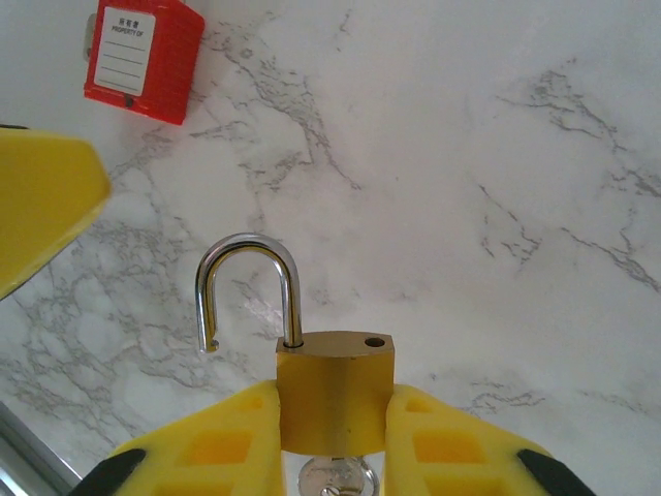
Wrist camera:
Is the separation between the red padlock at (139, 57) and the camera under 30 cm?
Yes
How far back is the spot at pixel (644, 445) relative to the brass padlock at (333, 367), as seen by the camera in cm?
4
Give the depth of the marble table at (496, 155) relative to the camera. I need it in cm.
13
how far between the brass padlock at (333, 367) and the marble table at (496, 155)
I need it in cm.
9
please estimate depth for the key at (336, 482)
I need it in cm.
9
